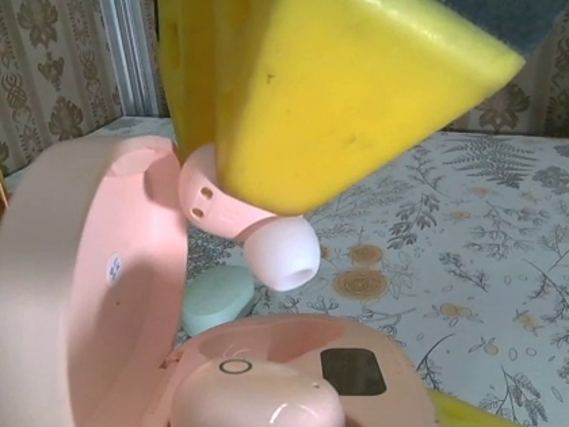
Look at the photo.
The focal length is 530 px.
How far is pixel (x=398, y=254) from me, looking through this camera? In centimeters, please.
41.7cm
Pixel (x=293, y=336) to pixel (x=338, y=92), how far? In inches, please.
1.7in
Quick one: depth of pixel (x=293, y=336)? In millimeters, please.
88mm
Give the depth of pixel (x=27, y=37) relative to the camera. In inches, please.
25.9in
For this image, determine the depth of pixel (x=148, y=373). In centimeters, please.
7.7cm
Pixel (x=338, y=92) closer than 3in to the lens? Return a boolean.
True
